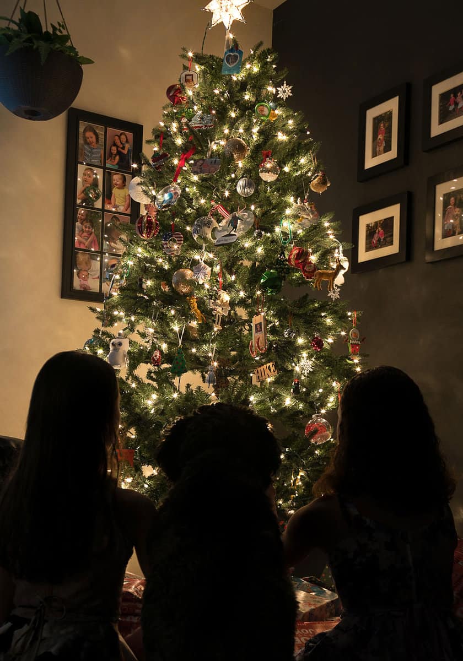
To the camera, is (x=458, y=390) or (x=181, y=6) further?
(x=181, y=6)

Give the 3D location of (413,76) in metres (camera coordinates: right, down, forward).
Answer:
(1.06, -1.49, 3.88)

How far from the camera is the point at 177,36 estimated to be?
4883 mm

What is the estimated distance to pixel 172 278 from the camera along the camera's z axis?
3229 mm

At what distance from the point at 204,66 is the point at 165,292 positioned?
1197 mm

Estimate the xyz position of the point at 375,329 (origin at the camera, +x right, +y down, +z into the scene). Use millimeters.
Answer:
(871, -5, 4031)

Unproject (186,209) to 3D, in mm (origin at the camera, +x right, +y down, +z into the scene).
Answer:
(-235, -629, 3438)

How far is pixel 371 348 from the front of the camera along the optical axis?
159 inches

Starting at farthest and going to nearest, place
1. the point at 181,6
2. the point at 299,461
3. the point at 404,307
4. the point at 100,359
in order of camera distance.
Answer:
the point at 181,6, the point at 404,307, the point at 299,461, the point at 100,359

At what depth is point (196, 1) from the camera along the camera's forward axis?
495 centimetres

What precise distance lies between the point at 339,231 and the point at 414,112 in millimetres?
991

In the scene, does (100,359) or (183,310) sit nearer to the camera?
(100,359)

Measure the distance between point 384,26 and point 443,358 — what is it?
2130mm

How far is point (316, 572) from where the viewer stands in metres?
4.15

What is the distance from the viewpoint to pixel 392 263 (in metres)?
3.91

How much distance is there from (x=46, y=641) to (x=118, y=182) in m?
3.71

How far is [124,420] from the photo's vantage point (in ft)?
10.3

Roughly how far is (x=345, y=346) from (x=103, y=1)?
2867 millimetres

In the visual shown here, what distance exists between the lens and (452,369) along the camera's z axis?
11.5ft

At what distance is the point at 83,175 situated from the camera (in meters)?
4.48

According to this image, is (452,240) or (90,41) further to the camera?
(90,41)

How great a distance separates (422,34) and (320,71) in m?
0.97

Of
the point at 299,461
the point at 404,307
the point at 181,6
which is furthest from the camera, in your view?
the point at 181,6
